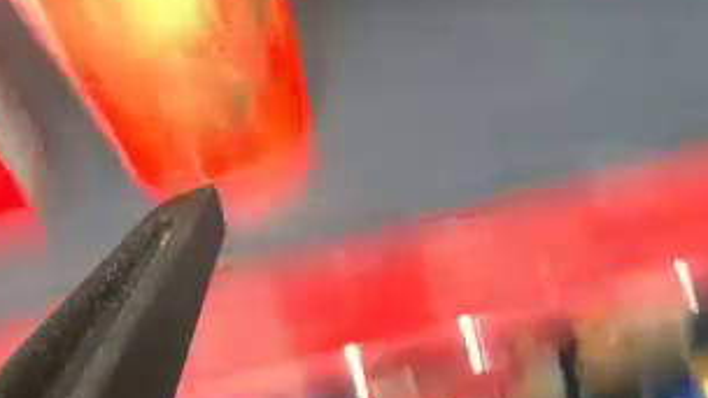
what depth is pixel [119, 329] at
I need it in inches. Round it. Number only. 4
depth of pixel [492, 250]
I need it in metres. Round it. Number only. 0.23
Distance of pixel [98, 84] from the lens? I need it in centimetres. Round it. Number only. 22
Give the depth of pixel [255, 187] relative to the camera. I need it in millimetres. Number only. 249
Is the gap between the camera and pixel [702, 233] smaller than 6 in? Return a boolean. False
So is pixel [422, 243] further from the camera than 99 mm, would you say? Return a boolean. True
